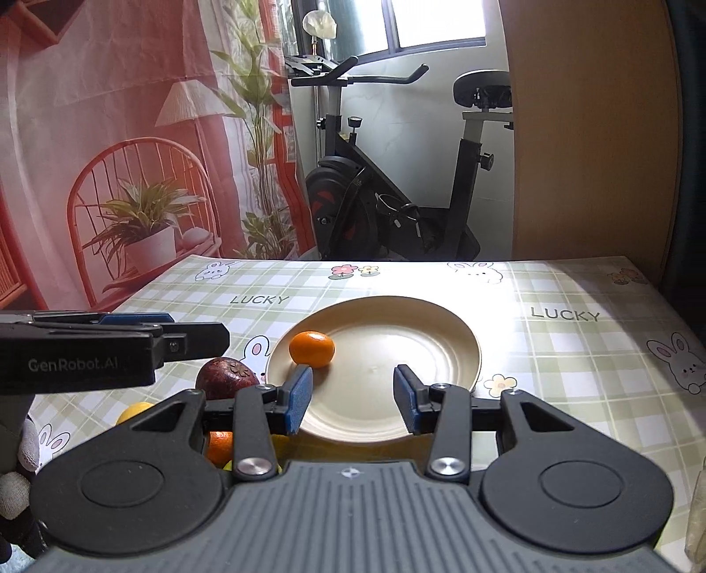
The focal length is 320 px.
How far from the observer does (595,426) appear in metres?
0.193

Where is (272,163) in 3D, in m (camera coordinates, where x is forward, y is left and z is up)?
(1.080, 0.275, 0.450)

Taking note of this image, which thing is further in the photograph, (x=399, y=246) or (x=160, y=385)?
(x=399, y=246)

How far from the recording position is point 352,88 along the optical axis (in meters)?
1.294

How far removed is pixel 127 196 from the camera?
62.6 cm

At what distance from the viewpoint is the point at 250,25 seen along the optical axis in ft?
2.607

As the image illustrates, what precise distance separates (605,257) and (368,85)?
1228 millimetres

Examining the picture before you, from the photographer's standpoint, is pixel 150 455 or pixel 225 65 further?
pixel 225 65

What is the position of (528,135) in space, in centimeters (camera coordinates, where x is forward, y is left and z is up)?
(45.5, -30.3, 26.4)

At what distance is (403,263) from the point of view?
0.506m

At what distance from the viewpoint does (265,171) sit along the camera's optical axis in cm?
105.5

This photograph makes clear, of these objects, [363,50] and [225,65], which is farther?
[363,50]

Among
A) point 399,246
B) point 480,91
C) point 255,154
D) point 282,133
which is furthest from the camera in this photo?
point 399,246

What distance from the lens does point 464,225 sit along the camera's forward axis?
983 mm

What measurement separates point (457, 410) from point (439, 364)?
0.716 feet

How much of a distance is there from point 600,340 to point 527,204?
327 mm

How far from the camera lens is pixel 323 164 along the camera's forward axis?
1257 mm

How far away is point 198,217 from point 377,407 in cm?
73.8

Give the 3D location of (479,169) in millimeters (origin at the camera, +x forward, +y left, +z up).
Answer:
(1115, -486, 457)

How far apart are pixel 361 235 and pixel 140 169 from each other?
2.822ft

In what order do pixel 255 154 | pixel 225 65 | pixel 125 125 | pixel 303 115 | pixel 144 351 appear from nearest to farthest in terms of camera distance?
pixel 144 351 < pixel 125 125 < pixel 225 65 < pixel 255 154 < pixel 303 115

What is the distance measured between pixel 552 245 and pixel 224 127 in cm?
87.8

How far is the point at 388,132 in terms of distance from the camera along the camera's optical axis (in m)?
1.315
